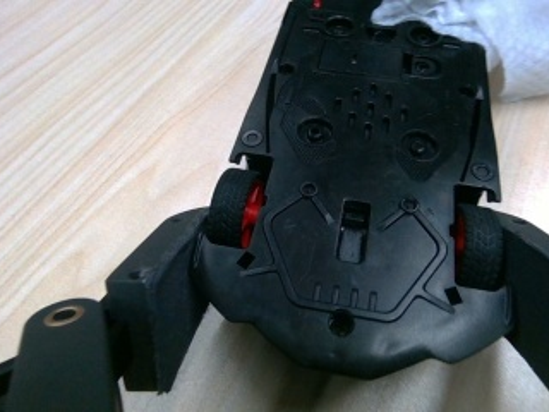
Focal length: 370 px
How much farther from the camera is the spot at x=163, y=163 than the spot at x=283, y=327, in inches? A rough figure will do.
Around 3 inches deeper.
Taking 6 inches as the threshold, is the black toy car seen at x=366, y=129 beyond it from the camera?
nope
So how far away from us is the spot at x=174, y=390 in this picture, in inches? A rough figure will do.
About 4 inches.
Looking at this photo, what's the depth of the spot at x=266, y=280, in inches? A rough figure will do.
About 3 inches.
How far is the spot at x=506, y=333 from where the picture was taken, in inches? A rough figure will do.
The spot at x=506, y=333 sits about 3 inches away.
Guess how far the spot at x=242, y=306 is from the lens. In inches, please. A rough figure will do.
3 inches from the camera.
